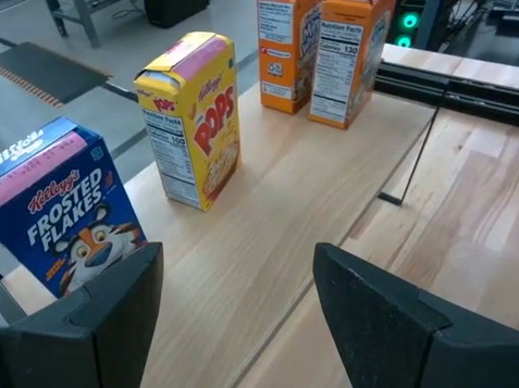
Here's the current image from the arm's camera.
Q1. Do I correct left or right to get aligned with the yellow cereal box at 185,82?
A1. Left

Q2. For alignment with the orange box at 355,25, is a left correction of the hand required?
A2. No

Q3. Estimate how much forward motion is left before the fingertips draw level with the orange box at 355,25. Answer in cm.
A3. 21.9 cm

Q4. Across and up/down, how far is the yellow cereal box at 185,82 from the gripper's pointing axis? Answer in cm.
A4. 2.7 cm left, 4.9 cm up

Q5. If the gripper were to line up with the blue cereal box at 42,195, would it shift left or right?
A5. Left

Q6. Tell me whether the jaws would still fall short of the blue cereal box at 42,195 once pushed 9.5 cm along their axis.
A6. No

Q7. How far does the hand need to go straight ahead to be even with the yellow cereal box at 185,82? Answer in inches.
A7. 5.6 in

